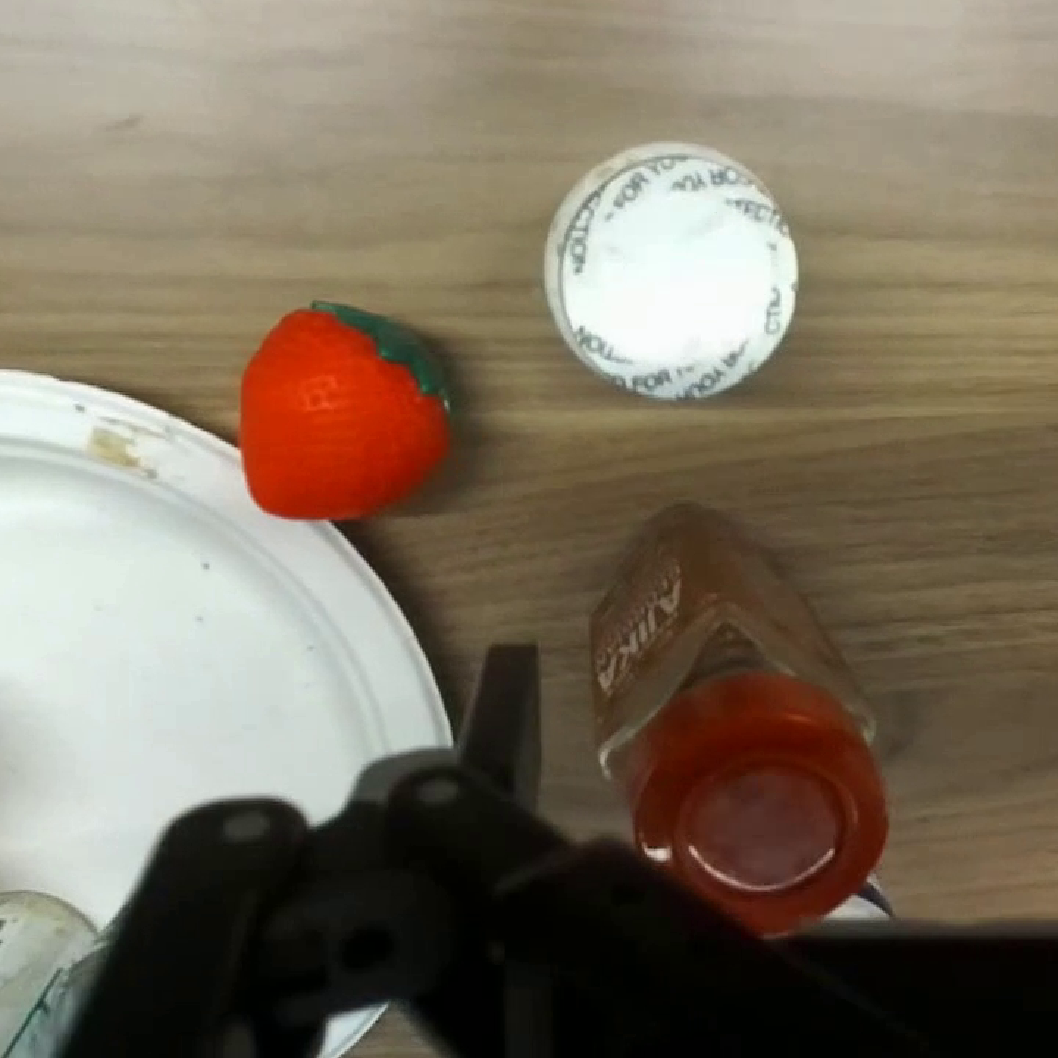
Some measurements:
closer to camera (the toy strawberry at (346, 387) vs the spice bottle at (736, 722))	The spice bottle
